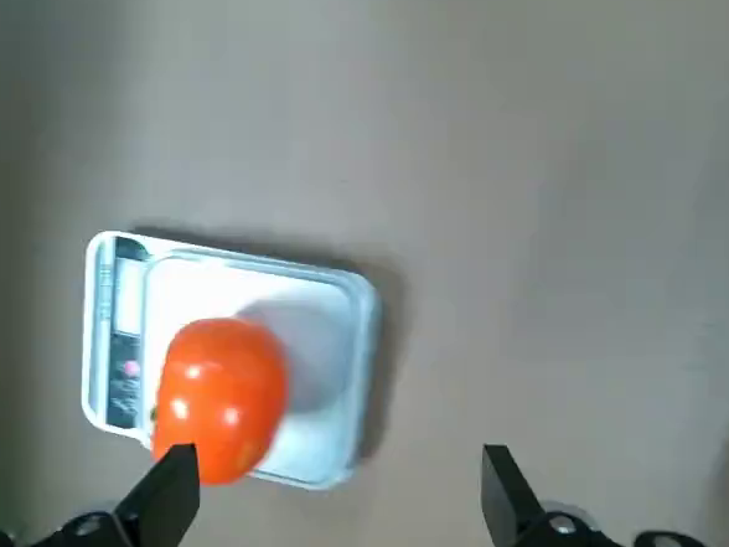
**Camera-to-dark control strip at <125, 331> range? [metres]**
About 0.328m.

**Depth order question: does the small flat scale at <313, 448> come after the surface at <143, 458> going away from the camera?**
No.

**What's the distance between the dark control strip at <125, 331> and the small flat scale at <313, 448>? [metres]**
About 0.151m.

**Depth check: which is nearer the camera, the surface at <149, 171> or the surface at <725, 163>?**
The surface at <725, 163>.

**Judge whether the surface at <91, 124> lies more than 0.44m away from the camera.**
No.

